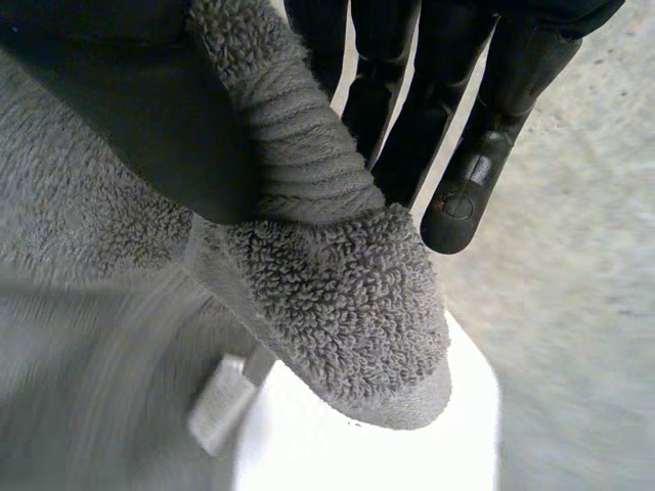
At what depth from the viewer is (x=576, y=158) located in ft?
1.789

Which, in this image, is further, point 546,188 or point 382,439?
point 546,188

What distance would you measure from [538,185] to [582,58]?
168 mm

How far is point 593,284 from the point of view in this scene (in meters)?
0.578

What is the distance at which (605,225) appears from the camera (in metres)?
0.551

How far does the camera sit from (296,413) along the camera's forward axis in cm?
32.3

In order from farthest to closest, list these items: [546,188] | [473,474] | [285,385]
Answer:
[546,188]
[473,474]
[285,385]

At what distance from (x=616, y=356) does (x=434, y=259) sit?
0.974 feet

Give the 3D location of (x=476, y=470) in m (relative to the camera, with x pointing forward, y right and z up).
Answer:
(0.457, 0.174, -0.261)

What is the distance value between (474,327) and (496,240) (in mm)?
155

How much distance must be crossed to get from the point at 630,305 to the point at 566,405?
0.636 ft

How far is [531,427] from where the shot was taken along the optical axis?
0.674 m

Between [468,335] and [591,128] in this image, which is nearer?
[591,128]

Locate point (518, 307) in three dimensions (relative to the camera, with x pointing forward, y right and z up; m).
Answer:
(0.631, 0.306, -0.103)

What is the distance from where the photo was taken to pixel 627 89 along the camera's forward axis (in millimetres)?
503

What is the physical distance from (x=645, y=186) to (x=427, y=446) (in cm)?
43.5

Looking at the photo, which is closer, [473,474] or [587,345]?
[473,474]

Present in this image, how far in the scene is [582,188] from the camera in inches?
21.72

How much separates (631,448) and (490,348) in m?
0.247

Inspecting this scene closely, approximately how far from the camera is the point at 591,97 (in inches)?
20.49

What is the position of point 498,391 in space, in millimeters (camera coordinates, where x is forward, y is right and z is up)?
(679, 296, -253)

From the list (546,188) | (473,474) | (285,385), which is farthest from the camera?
(546,188)

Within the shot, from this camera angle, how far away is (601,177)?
0.539 m
